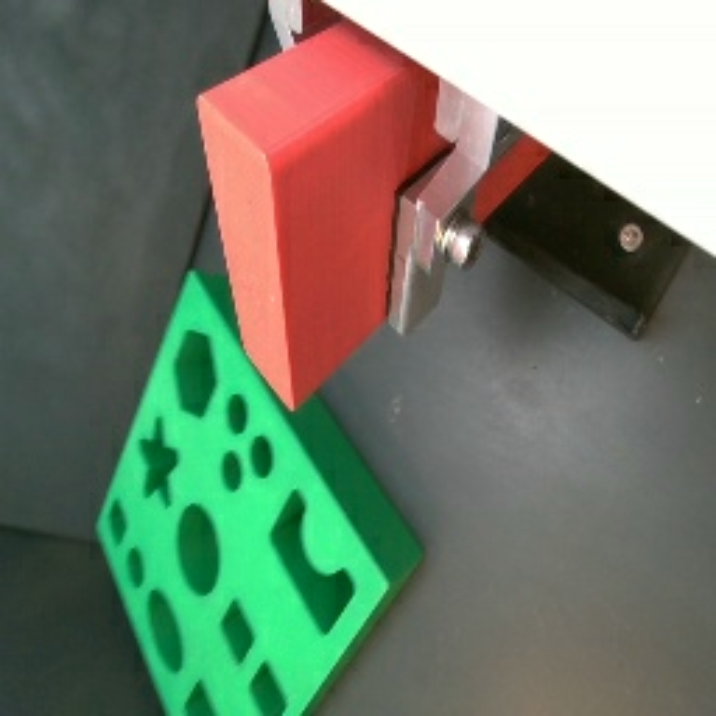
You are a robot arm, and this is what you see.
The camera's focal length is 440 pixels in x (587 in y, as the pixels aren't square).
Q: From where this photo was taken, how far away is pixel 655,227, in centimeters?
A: 21.0
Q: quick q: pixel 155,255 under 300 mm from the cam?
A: nope
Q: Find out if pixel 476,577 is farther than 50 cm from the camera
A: nope
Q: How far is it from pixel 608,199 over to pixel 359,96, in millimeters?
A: 179
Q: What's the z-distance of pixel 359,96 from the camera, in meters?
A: 0.099
